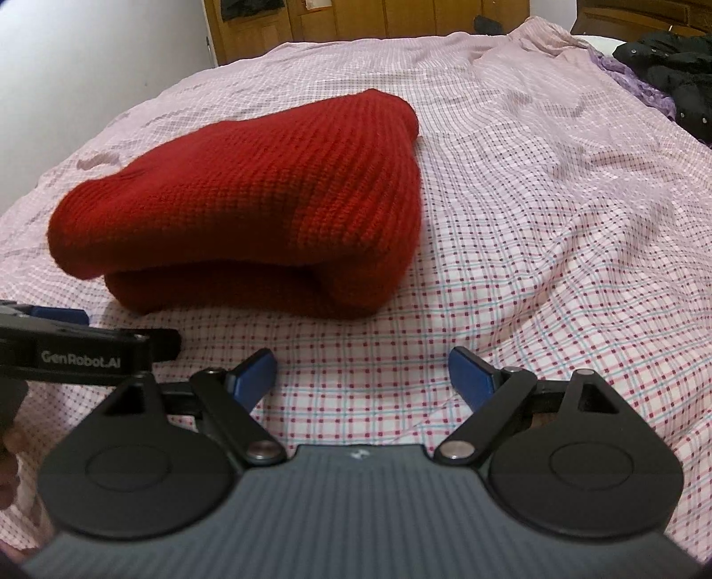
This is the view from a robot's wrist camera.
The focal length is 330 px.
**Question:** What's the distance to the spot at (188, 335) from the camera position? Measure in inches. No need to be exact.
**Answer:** 7 inches

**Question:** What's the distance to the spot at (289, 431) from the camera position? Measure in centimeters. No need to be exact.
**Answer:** 13 centimeters

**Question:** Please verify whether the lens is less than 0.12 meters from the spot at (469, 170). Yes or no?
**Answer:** No

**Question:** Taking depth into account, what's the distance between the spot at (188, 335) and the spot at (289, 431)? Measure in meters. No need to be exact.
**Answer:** 0.08 meters

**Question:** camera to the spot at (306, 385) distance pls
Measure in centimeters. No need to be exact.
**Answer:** 15 centimeters

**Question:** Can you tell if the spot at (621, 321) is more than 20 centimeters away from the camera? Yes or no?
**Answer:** No

